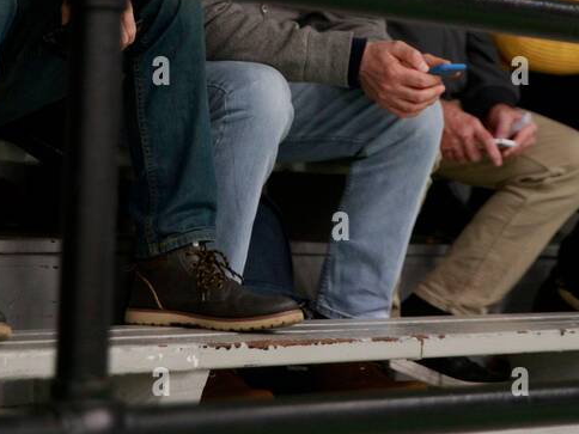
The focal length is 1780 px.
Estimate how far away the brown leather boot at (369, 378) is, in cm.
279.9
